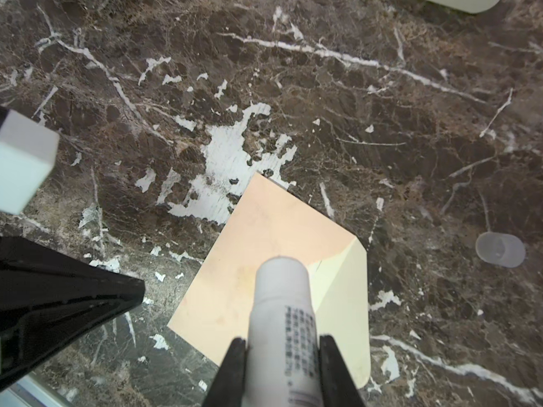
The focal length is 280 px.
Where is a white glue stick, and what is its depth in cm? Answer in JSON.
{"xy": [282, 391], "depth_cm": 7.3}
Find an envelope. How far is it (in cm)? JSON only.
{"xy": [274, 226], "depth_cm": 26.6}
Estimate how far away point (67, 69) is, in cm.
30.9
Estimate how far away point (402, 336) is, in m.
0.249
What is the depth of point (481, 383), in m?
0.239
